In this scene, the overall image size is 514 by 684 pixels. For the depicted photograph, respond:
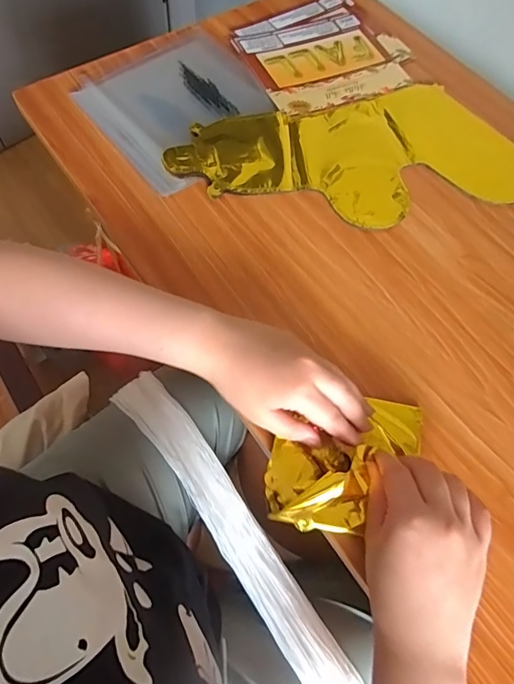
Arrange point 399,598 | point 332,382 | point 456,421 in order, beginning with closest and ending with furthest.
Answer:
point 399,598, point 332,382, point 456,421

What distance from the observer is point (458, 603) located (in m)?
0.299

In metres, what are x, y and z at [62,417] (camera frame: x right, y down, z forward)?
(-0.300, 0.115, 0.673)

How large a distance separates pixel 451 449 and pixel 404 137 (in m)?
0.380

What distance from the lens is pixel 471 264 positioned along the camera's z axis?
0.485m

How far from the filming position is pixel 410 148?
0.542 metres

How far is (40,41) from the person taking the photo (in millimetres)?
1362

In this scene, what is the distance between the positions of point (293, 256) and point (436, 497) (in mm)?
263

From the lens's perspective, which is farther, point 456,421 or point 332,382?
point 456,421

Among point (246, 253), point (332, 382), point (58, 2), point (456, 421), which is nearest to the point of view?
point (332, 382)

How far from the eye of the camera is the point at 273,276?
460mm

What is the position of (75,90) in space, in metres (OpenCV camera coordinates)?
(-0.230, -0.320, 0.530)

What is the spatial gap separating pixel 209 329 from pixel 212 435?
0.293m

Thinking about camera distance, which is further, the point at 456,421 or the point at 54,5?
the point at 54,5

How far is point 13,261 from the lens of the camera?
34.2cm

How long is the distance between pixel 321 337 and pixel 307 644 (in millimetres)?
336

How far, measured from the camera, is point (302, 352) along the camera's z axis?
1.194 feet

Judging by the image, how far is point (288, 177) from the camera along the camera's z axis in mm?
516

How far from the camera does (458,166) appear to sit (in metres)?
0.537

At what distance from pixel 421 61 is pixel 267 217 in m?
0.365

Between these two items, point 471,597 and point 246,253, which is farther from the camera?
point 246,253

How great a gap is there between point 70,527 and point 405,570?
0.226 meters

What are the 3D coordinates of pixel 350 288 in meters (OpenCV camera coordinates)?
(0.097, -0.057, 0.460)
